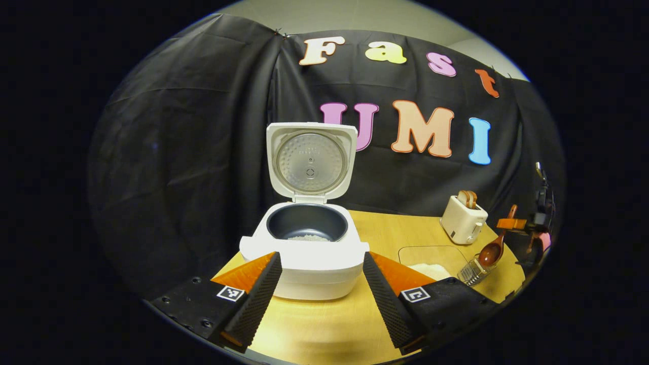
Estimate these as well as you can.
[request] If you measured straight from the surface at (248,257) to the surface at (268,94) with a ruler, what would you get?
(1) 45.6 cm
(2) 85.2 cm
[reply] 2
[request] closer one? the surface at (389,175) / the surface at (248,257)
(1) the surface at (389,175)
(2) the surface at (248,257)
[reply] 2
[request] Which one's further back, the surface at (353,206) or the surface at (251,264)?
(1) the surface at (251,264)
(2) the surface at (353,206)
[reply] 2
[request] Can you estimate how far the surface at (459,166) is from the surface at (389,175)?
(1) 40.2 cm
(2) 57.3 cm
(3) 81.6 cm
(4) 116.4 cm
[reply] 1
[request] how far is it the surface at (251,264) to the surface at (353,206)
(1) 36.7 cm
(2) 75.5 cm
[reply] 2
